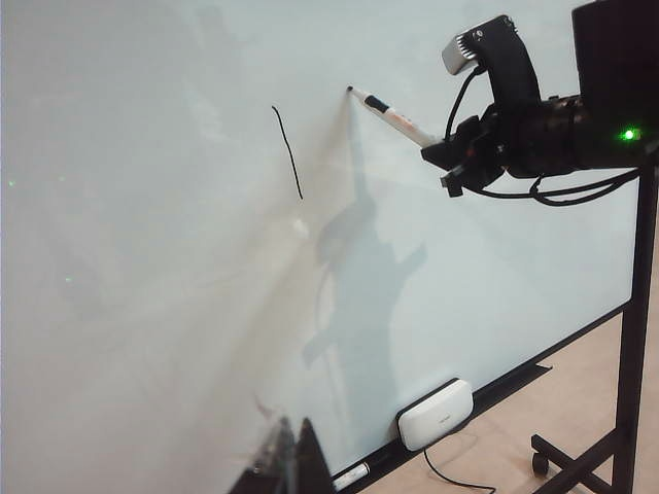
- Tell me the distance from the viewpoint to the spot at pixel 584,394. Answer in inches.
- Looks like 64.0 in.
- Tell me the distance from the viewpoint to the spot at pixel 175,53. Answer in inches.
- Looks like 16.9 in.
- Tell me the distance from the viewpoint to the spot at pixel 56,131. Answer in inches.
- Looks like 15.8 in.
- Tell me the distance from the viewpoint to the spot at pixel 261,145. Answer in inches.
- Looks like 19.3 in.
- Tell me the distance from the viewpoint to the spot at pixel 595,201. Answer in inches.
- Looks like 31.1 in.
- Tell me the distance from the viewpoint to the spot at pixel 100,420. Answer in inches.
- Looks like 19.0 in.
